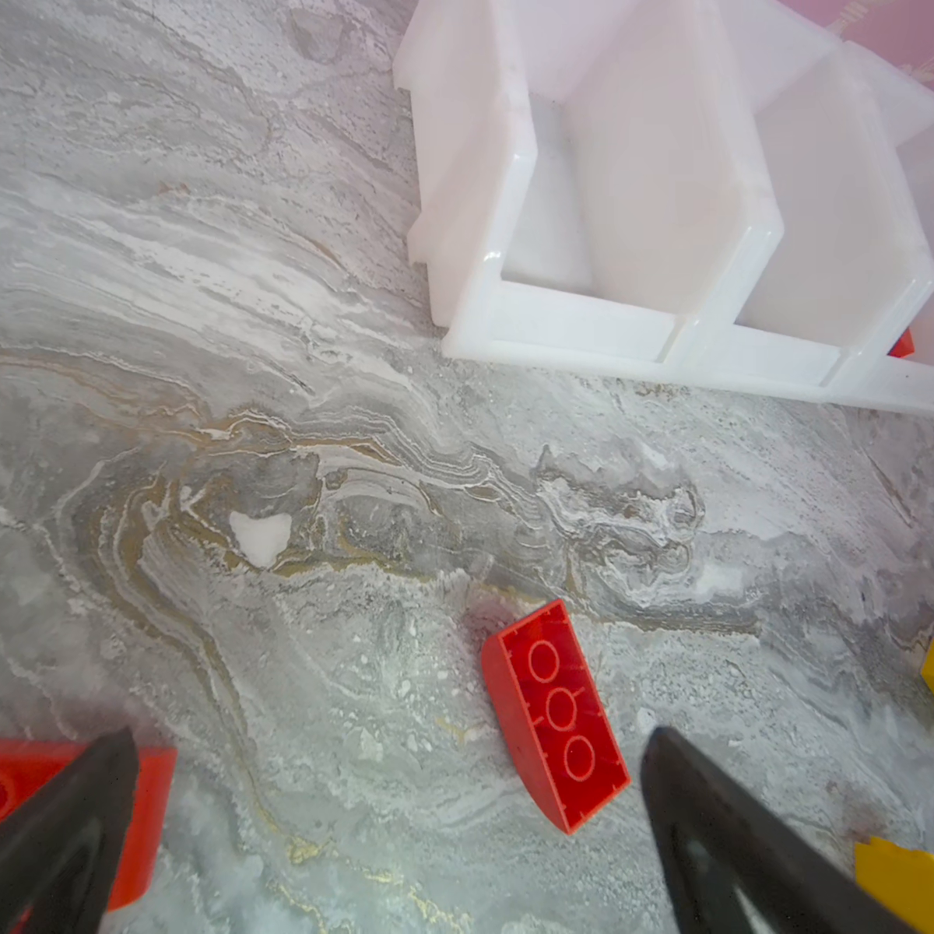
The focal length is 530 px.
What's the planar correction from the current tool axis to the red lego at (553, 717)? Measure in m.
The gripper should go 0.061 m right and 0.076 m down.
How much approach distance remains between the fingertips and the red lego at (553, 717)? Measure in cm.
I'd say 6.8 cm.
